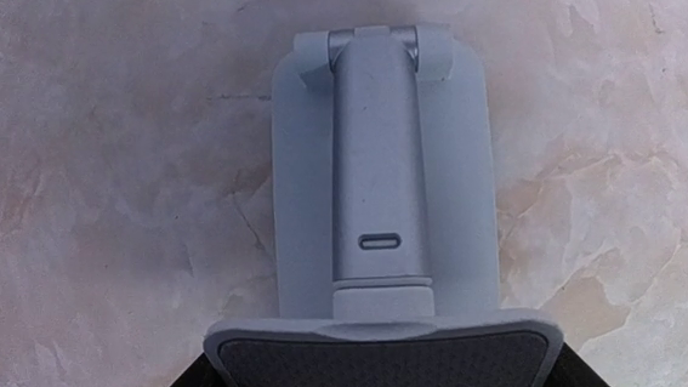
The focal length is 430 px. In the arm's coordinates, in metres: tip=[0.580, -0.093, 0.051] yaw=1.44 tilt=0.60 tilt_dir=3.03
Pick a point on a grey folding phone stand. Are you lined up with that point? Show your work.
Grey folding phone stand: pixel (393, 337)
Going straight down, the gripper lands at: (384, 353)
Offset right in the picture ≈ 0.002 m
Offset up in the picture ≈ 0.016 m
Picture right, in the arm's axes = (cos(yaw), sin(yaw)) = (cos(1.44), sin(1.44)) = (0.130, 0.991)
Picture up, in the arm's axes = (-sin(yaw), cos(yaw)) = (-0.991, 0.130)
Move = offset right · picture right + offset up · picture up = 0.002 · (0.130, 0.991) + 0.016 · (-0.991, 0.130) = (-0.016, 0.004) m
Target = tip + move = (0.580, -0.093) + (-0.016, 0.004) = (0.564, -0.089) m
Distance to move = √((-0.016)² + 0.004²) = 0.016 m
Lined up (within 0.02 m)? 0.016 < 0.02, so yes
